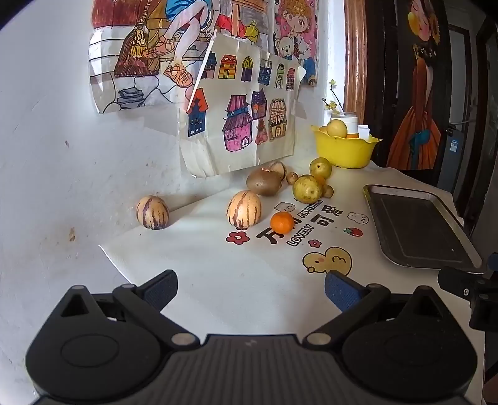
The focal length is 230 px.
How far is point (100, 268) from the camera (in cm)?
28.4
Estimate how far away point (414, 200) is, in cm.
43.7
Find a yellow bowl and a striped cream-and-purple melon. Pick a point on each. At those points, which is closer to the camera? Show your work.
Yellow bowl: at (343, 152), depth: about 57.2 cm
Striped cream-and-purple melon: at (152, 214), depth: about 29.7 cm
Compare the depths: 29.7 < 57.2
Closer to the camera: striped cream-and-purple melon
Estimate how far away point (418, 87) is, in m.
0.788
